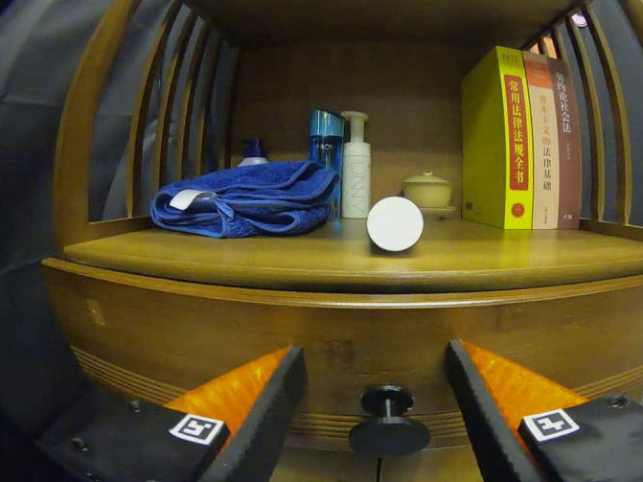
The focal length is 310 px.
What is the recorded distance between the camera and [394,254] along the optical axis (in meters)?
0.21

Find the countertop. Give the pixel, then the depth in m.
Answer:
(332, 257), 0.212 m

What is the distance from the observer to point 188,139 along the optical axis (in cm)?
41.6

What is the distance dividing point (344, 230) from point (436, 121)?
314 millimetres

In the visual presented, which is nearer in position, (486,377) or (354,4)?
(486,377)

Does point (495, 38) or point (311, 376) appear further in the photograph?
point (495, 38)

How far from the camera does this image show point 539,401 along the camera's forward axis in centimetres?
7.4

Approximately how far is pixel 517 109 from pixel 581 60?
0.15 meters

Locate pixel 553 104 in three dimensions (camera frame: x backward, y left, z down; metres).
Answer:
(-0.286, -0.291, -0.203)

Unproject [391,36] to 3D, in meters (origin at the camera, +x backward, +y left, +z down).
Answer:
(-0.452, -0.109, -0.431)

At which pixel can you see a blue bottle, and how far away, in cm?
(324,142), 44.5 cm

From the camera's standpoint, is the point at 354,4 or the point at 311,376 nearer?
the point at 311,376

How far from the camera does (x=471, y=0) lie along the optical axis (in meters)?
0.29

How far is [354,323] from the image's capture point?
145 millimetres

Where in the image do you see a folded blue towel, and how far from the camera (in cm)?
(245,199), 28.8 cm

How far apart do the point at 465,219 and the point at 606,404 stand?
419mm

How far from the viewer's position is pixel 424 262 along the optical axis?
7.37 inches

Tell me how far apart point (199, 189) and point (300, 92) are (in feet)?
1.09

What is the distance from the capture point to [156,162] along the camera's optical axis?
355 millimetres

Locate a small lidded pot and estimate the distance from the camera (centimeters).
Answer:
(426, 190), 41.5 centimeters

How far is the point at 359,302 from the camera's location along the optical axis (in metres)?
0.15

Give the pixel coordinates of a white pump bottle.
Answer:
[357,166]
